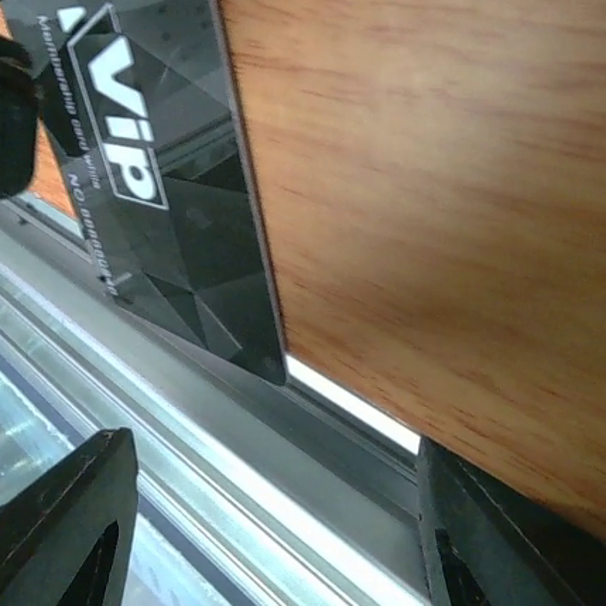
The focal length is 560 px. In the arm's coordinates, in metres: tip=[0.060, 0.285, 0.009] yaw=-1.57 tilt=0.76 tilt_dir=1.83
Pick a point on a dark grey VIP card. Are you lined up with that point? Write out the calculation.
Dark grey VIP card: at (140, 115)
Going straight down, the gripper lands at: (344, 395)
Error right in the image: about -0.027 m
Error up in the image: about 0.054 m
Image right, in the arm's axes = (cos(yaw), sin(yaw)) = (cos(-1.57), sin(-1.57)) = (0.001, -1.000)
Image up, in the arm's axes = (-sin(yaw), cos(yaw)) = (1.000, 0.001)
Move = error right * image right + error up * image up = -0.027 * (0.001, -1.000) + 0.054 * (1.000, 0.001) = (0.054, 0.027) m
New position = tip + move = (0.060, 0.285) + (0.054, 0.027) = (0.114, 0.312) m
Length of the move = sqrt(0.054^2 + 0.027^2) = 0.060 m
Lined up (within 0.02 m)? 0.060 >= 0.02, so no
